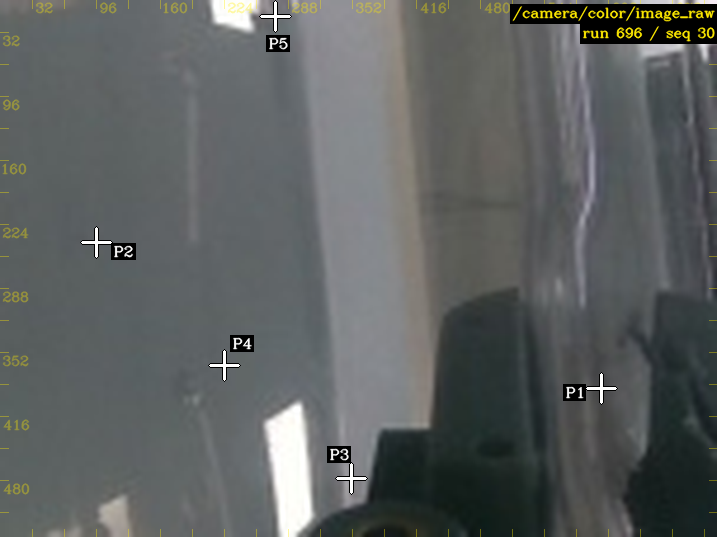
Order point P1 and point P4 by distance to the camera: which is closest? point P1
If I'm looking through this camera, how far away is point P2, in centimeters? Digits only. 20.3
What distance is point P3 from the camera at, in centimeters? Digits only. 29.9
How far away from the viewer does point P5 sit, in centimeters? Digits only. 29.1
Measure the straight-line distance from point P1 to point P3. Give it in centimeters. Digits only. 21.6
